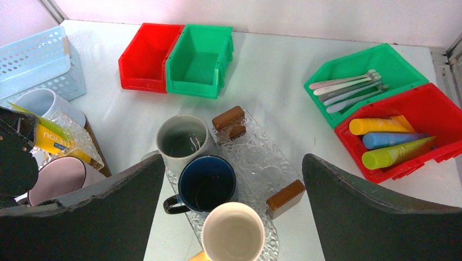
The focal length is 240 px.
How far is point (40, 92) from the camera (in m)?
0.47
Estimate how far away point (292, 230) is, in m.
0.38
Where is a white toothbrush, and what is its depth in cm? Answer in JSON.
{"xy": [324, 89], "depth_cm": 45.5}
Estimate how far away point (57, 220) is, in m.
0.06
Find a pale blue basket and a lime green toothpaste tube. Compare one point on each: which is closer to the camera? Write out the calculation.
Pale blue basket: at (39, 59), depth: about 66.2 cm
Lime green toothpaste tube: at (382, 157), depth: about 35.3 cm
Comparison: 35.3 < 66.2
Answer: lime green toothpaste tube
